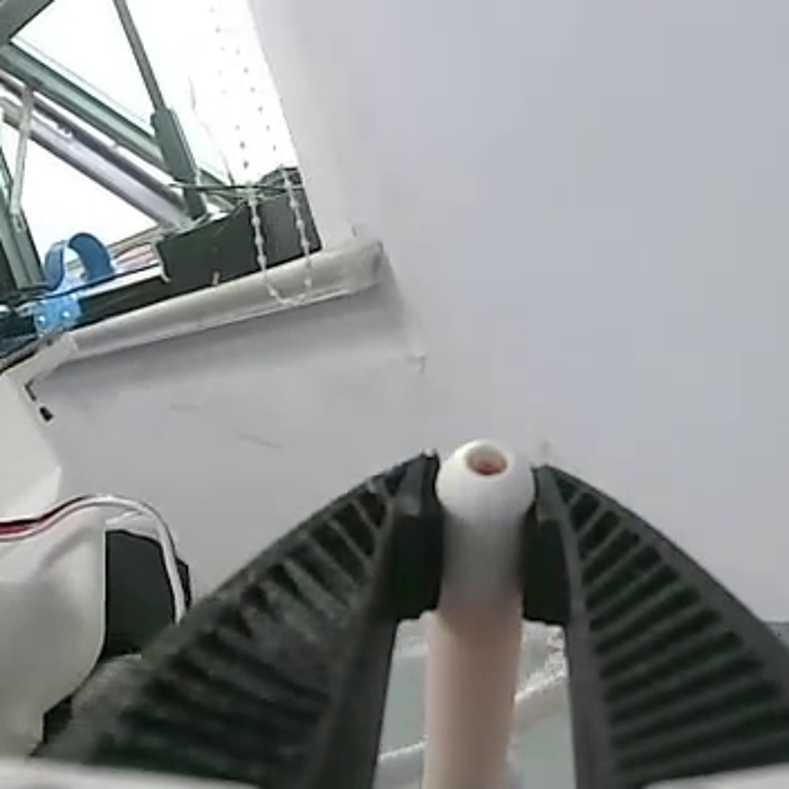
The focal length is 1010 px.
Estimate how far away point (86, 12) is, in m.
1.45
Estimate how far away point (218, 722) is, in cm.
8.3
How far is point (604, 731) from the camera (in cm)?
8.5
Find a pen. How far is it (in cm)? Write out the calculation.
Pixel: (476, 639)
Opposite edges: (429, 627), (523, 632)
Apparent span = √((523 - 429)² + (632 - 627)²) = 94 px
Real span ≈ 1.2 cm
Depth = focal length × real span / apparent span = 1010 × 1.2 / 94 = 12.9 cm
